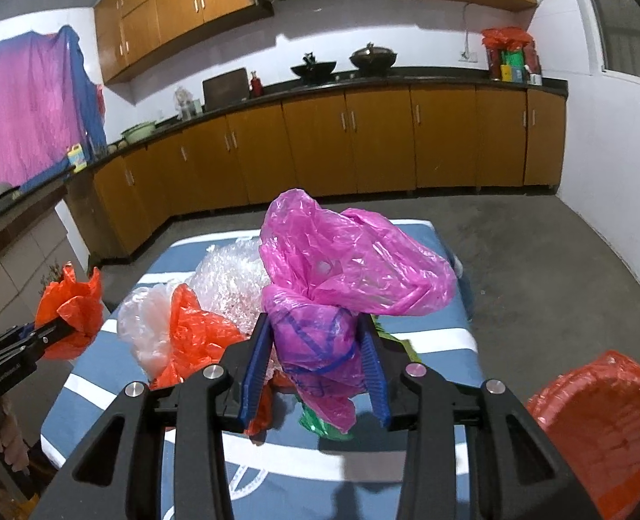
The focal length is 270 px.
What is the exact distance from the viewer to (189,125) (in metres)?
1.549

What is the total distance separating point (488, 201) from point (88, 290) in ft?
6.226

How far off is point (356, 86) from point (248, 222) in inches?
43.62

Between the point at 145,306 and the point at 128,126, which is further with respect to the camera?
the point at 128,126

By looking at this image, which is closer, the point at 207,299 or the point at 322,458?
the point at 322,458

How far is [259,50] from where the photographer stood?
1630 mm

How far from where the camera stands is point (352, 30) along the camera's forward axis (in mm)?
1463

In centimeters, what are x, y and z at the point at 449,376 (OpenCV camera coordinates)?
(12.4, 11.2, 22.2)

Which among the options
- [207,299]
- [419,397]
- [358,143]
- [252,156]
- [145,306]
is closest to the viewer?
[419,397]

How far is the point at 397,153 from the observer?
1.498m

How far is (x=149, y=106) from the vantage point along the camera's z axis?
77.15 inches

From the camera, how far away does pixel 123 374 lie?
272 millimetres

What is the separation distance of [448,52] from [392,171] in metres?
1.147

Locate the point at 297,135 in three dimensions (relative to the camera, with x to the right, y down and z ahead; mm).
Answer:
(-132, -750, 1523)

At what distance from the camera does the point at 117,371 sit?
0.902 ft

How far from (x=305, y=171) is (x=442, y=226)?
2.925 feet

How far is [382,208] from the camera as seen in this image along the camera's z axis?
5.338 ft

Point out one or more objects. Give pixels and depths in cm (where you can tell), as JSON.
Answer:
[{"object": "purple cloth", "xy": [21, 111]}, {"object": "pink plastic bag", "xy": [347, 269], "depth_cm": 10.5}, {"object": "orange basket", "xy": [597, 428]}, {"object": "whitish bag", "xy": [144, 331], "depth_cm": 21.6}]
